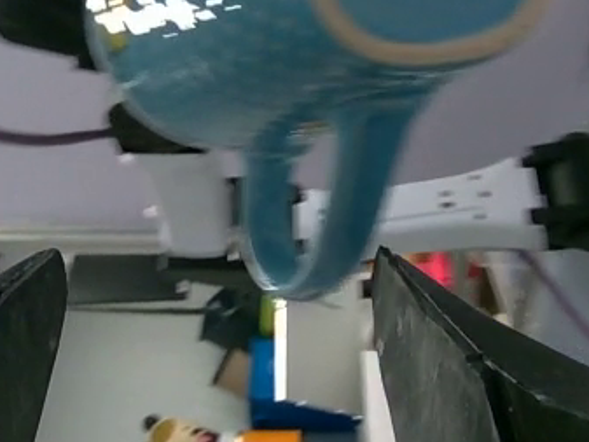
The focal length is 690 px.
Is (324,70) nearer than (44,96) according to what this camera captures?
Yes

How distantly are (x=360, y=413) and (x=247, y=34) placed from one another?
1117 mm

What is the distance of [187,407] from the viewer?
327.5 centimetres

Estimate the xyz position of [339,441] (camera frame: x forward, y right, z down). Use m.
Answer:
(2.971, 0.186, 0.924)

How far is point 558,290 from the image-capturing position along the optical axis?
953 millimetres

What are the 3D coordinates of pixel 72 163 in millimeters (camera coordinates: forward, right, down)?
(927, -307, -80)

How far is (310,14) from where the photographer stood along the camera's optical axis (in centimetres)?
10.6

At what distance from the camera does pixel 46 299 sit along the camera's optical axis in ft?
0.426

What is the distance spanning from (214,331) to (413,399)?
11.042 feet

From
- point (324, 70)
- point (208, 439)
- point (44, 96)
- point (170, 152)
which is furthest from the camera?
point (208, 439)

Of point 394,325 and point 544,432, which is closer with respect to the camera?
point 544,432

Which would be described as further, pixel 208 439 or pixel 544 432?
pixel 208 439

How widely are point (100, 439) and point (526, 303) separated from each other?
2.611 metres

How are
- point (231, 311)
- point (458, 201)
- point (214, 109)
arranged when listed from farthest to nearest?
1. point (231, 311)
2. point (458, 201)
3. point (214, 109)

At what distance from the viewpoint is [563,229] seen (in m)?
0.528

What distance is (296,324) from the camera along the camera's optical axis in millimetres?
1132

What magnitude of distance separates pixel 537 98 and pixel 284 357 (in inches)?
21.18

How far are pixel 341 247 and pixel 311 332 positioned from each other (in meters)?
1.014

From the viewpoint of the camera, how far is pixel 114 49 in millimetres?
158

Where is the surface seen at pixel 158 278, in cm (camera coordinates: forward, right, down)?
(109.4, -21.9, 9.2)

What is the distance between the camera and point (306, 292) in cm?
17.2

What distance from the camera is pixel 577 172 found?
0.532m
